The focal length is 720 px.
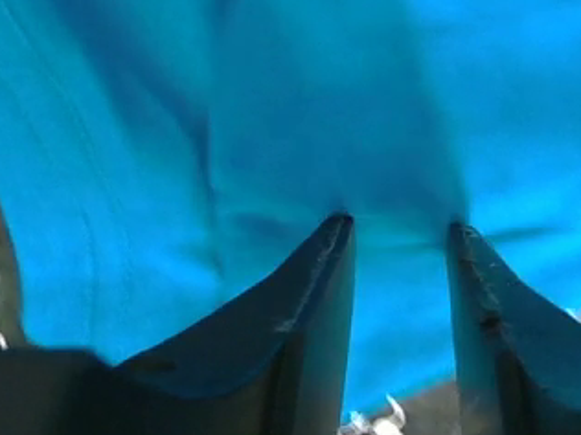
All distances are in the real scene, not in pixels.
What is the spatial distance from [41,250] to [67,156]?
0.026 metres

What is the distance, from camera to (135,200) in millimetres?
152

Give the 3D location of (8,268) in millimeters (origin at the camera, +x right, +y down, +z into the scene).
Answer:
(-60, 11, 168)

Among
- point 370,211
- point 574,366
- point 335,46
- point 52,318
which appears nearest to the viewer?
point 574,366

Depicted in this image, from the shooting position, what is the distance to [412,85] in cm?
13.4

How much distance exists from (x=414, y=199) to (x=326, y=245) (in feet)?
0.109

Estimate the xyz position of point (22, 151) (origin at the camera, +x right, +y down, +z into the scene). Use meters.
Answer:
(-0.050, -0.013, 0.144)

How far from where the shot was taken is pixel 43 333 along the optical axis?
0.579 feet

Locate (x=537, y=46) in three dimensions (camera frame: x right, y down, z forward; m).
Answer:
(0.047, -0.033, 0.130)

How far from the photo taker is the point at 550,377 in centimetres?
7.0

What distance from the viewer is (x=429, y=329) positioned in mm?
176

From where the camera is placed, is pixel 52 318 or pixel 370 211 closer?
pixel 370 211

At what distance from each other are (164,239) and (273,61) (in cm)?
4.8

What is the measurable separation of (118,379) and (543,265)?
0.455 feet

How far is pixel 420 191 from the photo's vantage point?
0.149 meters

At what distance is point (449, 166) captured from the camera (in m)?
0.145

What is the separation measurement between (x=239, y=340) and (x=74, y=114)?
70 mm

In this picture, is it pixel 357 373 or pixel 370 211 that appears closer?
pixel 370 211

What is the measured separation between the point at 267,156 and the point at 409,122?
0.094 ft

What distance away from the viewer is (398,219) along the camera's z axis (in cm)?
15.5

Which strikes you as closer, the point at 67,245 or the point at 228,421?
the point at 228,421

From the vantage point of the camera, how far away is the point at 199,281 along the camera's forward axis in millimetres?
167

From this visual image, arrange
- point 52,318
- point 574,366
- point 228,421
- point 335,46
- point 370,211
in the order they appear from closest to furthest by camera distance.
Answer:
point 228,421 < point 574,366 < point 335,46 < point 370,211 < point 52,318
